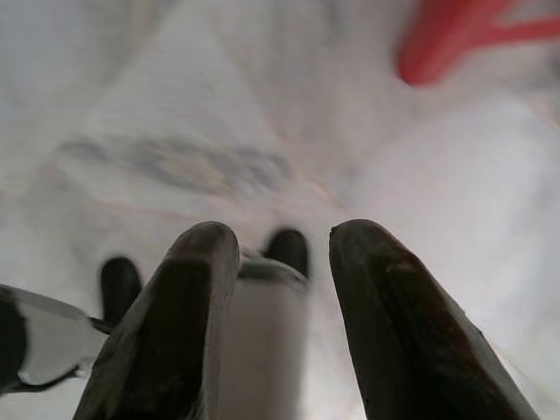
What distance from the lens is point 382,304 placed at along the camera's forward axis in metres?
0.066

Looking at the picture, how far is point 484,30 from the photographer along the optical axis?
451 millimetres

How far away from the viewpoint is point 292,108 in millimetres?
620

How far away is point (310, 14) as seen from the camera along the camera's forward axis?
24.20 inches

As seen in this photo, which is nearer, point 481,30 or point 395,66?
point 481,30

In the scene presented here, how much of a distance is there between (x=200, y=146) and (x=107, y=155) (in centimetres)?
16.1

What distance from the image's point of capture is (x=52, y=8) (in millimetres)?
790

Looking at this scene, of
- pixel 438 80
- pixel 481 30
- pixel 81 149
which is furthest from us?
pixel 81 149

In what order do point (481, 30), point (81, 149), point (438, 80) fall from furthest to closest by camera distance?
point (81, 149)
point (438, 80)
point (481, 30)

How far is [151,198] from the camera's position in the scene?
644 millimetres

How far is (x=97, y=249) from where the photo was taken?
0.656 metres

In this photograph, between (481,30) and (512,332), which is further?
(512,332)

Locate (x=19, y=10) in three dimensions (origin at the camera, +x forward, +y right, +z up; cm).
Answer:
(81.1, -54.2, 41.4)

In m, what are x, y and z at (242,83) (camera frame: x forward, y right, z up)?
(0.627, -0.059, 0.198)

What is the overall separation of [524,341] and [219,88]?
597 mm

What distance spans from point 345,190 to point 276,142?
12.8cm

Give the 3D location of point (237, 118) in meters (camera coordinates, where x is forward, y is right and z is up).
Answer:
(0.628, -0.067, 0.143)

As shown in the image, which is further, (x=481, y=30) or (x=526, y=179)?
(x=526, y=179)

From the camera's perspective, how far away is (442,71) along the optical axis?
55.2cm

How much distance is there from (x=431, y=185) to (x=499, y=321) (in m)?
0.226

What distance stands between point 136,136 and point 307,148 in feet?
0.911

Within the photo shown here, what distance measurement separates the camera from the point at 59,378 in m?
0.390

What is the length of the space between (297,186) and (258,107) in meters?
0.136
